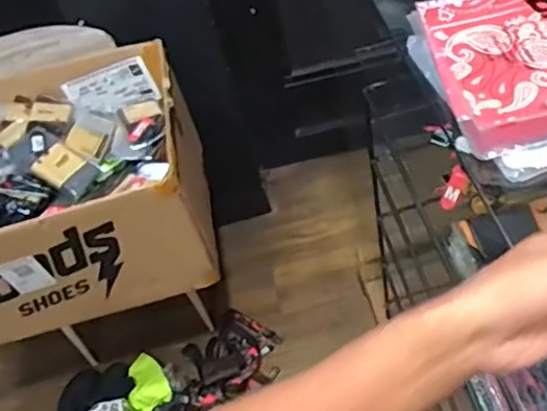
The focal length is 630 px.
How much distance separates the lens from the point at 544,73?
61.0 centimetres

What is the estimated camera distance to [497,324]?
0.36m

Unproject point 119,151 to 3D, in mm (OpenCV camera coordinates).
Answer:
(-348, -120, 1513)

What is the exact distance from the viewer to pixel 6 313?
1.40m

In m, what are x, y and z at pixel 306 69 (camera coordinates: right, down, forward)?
(0.109, -0.417, 1.987)

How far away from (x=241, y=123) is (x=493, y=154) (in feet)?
4.65

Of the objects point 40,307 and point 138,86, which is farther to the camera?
point 138,86

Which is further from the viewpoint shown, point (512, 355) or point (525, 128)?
point (525, 128)

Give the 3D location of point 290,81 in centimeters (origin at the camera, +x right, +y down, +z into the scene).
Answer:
(5.7, -37.3, 196.3)

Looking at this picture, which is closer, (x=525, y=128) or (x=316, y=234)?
(x=525, y=128)

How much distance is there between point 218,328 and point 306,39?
90.8cm

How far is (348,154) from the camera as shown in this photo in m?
2.08

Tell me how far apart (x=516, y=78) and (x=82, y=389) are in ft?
5.08

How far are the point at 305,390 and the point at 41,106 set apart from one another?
1.33 metres

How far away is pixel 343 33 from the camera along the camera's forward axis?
1.95m

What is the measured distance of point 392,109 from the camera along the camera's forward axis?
4.032ft

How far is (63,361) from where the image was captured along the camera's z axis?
5.998 feet

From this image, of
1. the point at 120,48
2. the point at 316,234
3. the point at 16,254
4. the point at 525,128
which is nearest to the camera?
the point at 525,128

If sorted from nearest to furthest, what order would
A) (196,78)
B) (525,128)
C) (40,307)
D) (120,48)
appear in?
(525,128) < (40,307) < (120,48) < (196,78)

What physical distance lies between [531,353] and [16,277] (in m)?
1.16

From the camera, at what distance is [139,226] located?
1.27m

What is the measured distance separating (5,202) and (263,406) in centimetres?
115.2

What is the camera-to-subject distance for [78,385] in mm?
1814
